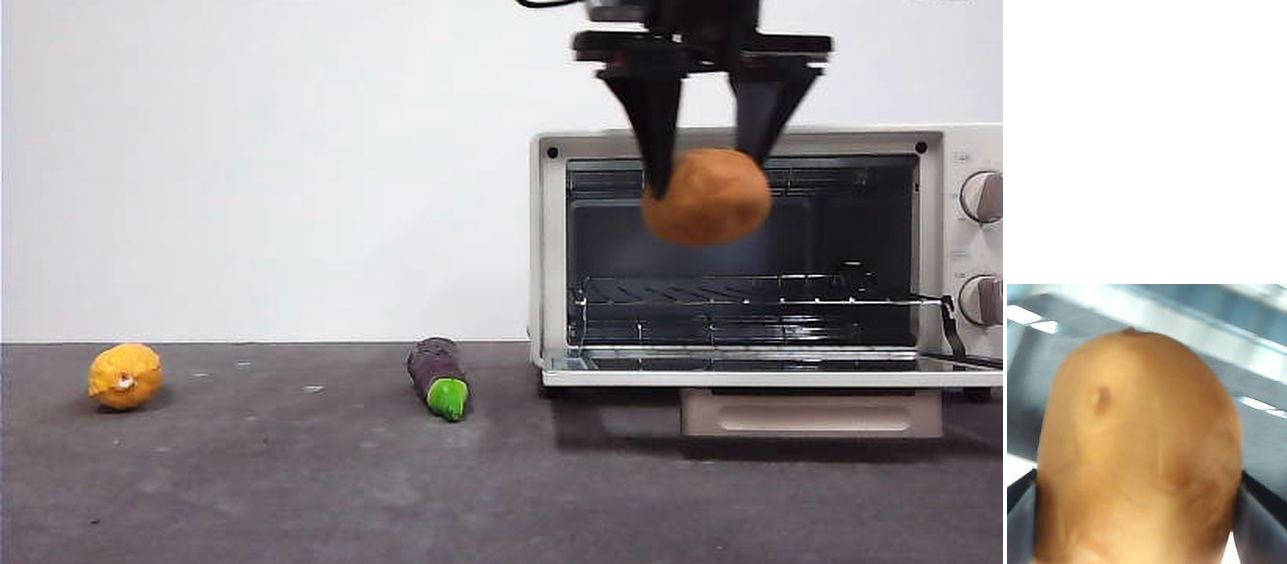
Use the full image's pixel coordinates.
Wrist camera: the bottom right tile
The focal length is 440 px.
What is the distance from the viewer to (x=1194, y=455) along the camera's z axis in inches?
4.10

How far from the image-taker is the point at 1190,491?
0.340 ft

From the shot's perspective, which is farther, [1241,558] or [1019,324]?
[1019,324]

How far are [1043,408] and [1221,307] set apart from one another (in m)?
0.129

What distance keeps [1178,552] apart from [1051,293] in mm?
200

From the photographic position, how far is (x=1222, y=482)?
0.111 m

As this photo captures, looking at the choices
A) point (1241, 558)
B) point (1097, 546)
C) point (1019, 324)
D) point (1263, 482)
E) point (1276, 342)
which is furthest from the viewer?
point (1263, 482)

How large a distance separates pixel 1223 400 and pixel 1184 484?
0.085 ft

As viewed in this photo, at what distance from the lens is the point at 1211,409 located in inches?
4.30

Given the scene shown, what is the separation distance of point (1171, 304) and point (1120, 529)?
0.645 feet

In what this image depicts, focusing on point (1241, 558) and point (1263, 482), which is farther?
point (1263, 482)

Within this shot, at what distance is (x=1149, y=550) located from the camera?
3.95 inches

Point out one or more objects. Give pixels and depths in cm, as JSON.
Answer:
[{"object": "potato", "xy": [1138, 465], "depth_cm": 10.1}]

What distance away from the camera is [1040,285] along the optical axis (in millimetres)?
256

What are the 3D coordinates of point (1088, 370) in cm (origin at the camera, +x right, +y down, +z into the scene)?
(-1.5, -1.3, 10.9)

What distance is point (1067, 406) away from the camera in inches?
4.37

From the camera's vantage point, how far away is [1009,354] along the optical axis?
0.262 m

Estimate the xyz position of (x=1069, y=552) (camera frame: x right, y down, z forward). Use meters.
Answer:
(-0.018, 0.030, 0.103)
